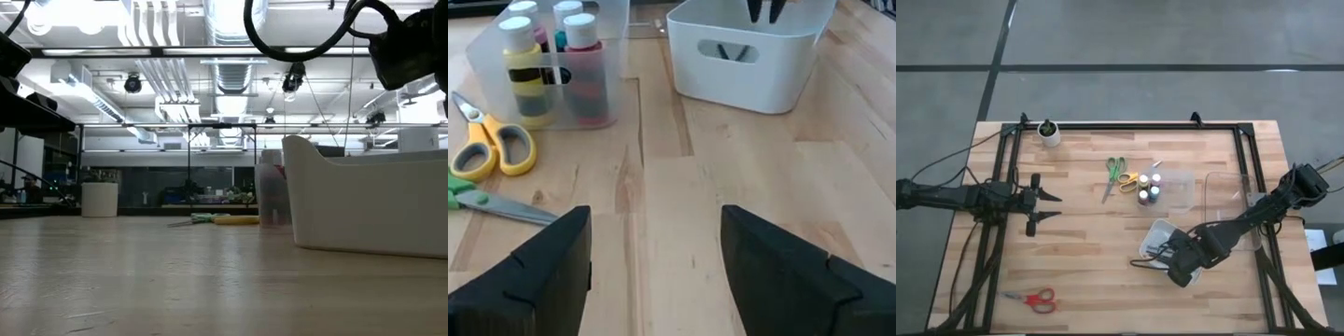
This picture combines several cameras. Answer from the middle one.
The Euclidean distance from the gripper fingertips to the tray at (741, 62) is 28.2 centimetres.
